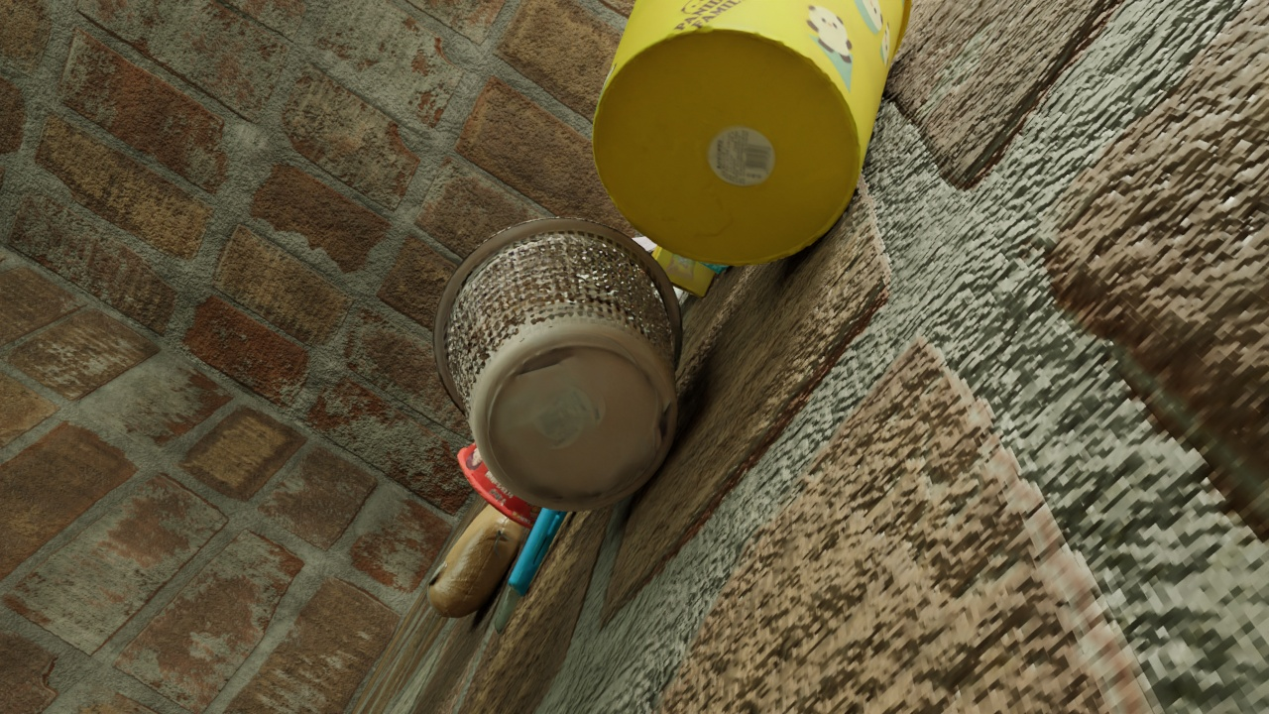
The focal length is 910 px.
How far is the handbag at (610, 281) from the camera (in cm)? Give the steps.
Edges: (520, 269), (678, 302)
True size ≈ 22.3 cm
Apparent size = sqrt((678 - 520)^2 + (302 - 269)^2) = 161 px
Distance from the camera = focal length * true size / apparent size = 910 * 22.3 / 161 = 126.0 cm
